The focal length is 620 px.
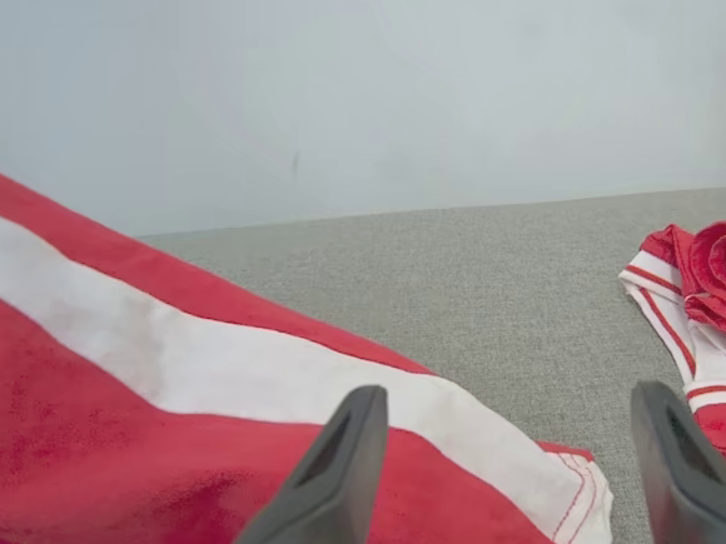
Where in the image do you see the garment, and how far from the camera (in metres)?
(43, 427), 0.180 metres

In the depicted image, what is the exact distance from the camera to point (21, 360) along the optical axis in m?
0.189

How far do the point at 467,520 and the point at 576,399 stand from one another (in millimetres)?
97

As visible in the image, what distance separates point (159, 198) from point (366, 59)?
0.801ft

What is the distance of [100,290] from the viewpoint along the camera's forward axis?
0.211 metres

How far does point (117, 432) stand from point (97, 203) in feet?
1.813

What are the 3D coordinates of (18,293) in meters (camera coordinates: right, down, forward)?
(-0.093, 0.008, 0.201)

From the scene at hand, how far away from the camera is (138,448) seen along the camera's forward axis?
0.586ft

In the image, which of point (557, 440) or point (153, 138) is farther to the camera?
point (153, 138)

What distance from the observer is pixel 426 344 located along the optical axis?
289mm

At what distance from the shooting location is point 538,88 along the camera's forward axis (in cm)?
57.7

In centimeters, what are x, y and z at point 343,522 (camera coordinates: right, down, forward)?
(-0.3, 3.5, 8.5)

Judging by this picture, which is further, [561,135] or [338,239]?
[561,135]

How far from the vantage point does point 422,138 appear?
0.615 meters

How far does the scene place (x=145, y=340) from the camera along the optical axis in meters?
0.204

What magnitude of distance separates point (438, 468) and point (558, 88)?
19.18 inches

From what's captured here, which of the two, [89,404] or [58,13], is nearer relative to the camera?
[89,404]

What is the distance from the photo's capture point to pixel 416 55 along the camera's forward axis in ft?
1.931
